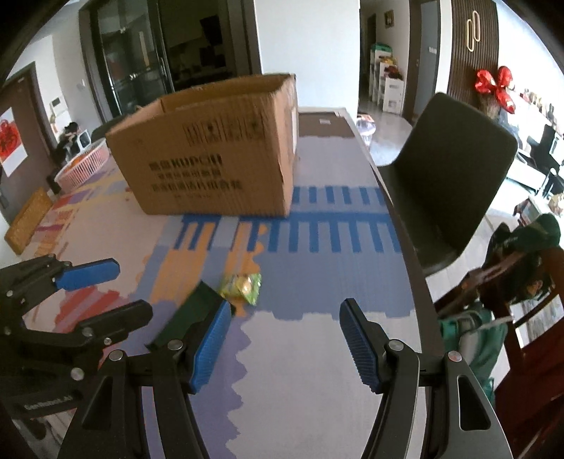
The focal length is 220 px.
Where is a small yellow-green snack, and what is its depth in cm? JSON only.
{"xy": [239, 286], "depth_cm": 19.2}
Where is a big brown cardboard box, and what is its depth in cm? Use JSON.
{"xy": [216, 147], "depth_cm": 19.0}
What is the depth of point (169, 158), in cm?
20.5
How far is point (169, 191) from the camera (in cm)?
24.9
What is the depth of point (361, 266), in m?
0.213
